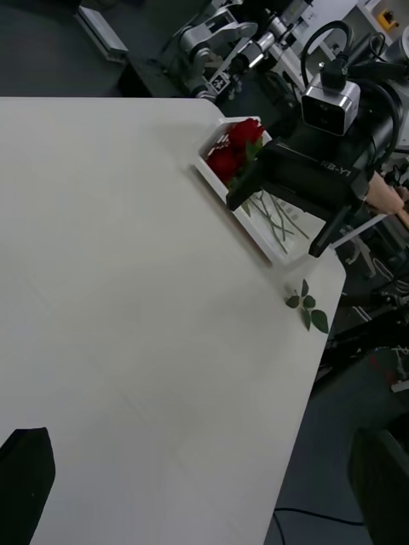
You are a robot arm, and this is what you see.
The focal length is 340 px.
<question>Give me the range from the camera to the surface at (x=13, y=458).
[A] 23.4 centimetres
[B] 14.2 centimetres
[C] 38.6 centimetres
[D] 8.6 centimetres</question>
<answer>D</answer>
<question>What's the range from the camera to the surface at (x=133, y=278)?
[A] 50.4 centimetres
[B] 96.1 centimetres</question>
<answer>A</answer>
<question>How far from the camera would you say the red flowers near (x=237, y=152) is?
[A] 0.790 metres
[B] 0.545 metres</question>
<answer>A</answer>
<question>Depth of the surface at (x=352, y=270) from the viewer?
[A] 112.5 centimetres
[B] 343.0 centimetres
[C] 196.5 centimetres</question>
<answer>B</answer>
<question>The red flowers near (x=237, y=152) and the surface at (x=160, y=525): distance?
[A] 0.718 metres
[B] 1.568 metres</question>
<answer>A</answer>
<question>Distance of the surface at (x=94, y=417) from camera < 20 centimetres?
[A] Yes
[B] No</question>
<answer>B</answer>
